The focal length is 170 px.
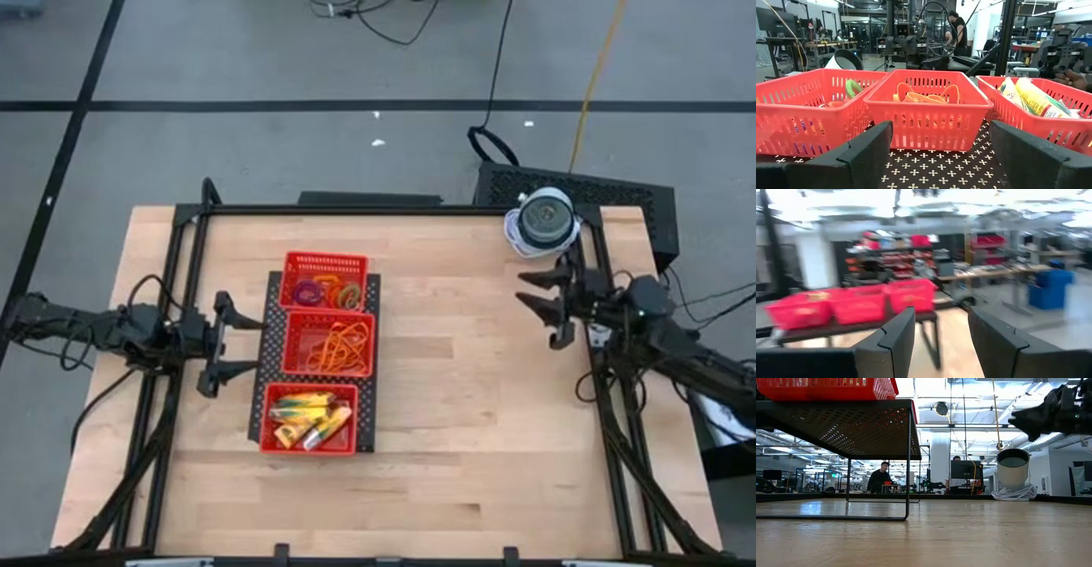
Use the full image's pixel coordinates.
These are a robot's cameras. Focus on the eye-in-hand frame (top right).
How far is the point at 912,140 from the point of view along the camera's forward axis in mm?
168

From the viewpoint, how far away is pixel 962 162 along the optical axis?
0.162 meters

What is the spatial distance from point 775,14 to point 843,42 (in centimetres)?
189.5

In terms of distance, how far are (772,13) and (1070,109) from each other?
493.7cm

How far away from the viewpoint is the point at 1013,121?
15.2cm

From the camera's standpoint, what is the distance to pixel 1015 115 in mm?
148

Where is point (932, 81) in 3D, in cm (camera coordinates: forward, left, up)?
(27.9, -1.1, 2.4)

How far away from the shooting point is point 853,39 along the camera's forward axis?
5.439 m

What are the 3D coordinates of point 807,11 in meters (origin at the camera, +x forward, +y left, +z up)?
(4.422, 3.096, 2.233)

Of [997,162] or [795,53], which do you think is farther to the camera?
[795,53]

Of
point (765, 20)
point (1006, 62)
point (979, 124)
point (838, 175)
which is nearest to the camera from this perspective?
point (838, 175)

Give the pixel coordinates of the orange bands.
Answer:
[924, 97]

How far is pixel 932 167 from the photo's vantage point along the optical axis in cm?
15.4

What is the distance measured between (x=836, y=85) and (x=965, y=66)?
39.44 inches

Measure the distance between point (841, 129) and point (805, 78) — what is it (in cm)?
14.4

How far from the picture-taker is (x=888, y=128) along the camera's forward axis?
9.5 cm

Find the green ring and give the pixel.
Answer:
[850,86]

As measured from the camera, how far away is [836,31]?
508.8cm

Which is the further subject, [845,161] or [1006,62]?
[1006,62]
